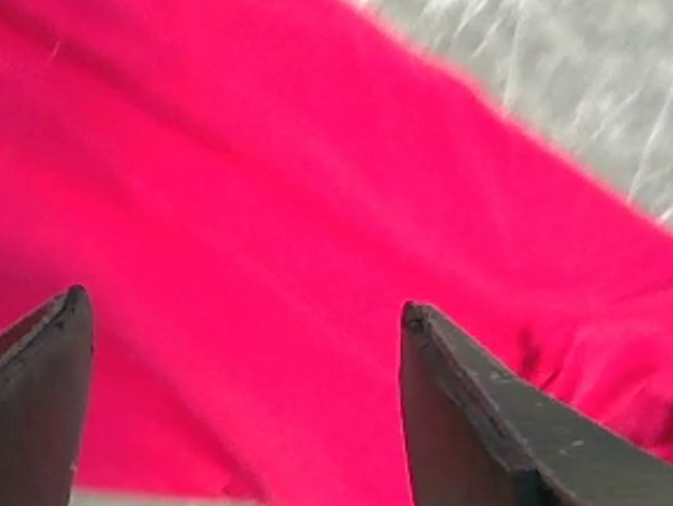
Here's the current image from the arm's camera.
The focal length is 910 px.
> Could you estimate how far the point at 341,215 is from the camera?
391 mm
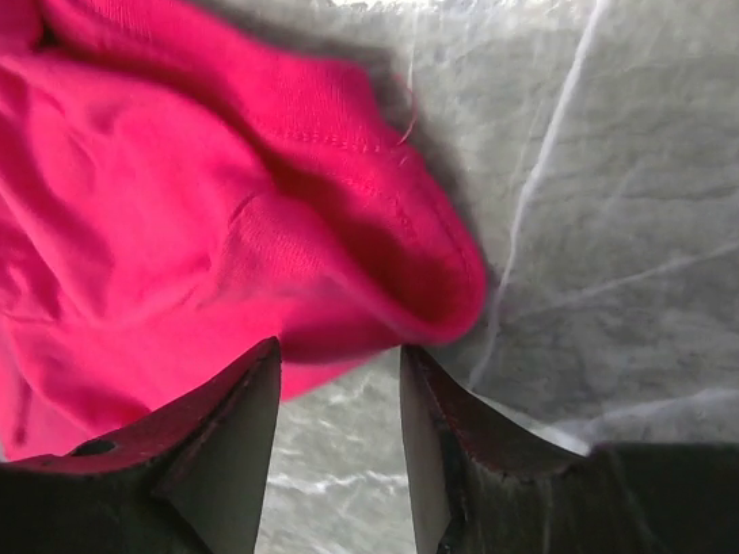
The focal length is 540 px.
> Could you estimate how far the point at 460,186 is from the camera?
118 mm
